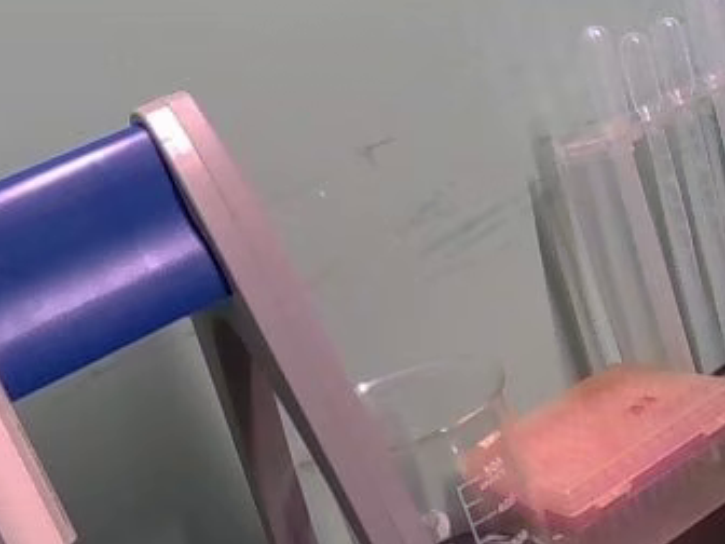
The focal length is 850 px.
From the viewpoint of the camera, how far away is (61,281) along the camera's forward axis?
0.262m

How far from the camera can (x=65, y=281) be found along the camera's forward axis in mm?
263

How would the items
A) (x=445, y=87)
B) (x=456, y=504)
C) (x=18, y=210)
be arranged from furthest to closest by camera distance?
(x=445, y=87) > (x=456, y=504) > (x=18, y=210)

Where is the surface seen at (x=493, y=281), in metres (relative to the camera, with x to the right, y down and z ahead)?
(0.080, 0.007, 0.549)

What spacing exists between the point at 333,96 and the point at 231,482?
0.223 m

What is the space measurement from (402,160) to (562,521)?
0.727ft

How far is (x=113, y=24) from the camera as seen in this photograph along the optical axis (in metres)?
0.424

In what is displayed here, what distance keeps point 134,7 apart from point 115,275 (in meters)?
0.211

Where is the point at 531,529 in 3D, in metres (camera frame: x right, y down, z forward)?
(0.076, 0.118, 0.392)

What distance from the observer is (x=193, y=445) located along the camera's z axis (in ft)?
1.458

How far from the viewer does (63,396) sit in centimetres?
40.8

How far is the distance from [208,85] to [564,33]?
0.247m

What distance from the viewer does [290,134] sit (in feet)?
1.556

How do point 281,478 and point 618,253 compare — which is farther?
point 618,253

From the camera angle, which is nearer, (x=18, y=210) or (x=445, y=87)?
(x=18, y=210)

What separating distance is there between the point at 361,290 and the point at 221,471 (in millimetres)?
132

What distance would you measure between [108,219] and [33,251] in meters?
0.027

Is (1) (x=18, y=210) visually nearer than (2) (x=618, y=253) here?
Yes

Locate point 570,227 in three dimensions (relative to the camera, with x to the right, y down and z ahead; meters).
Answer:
(0.132, -0.027, 0.573)

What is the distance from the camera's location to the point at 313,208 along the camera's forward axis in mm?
482

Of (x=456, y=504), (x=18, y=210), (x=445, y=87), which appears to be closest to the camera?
(x=18, y=210)

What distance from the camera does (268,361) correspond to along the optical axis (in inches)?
11.53

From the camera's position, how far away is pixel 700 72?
1.951 ft
